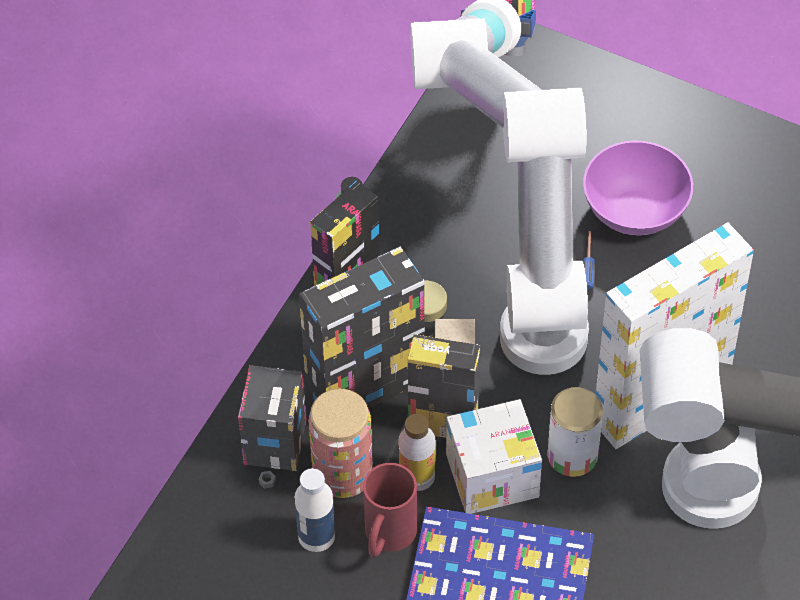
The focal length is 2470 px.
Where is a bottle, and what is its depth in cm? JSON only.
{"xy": [418, 450], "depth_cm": 313.4}
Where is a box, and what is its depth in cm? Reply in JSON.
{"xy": [442, 379], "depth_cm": 314.0}
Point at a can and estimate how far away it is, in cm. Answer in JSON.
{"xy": [574, 431], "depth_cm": 312.5}
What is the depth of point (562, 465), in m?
3.202
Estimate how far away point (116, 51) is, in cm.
448.5
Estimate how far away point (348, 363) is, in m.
3.169
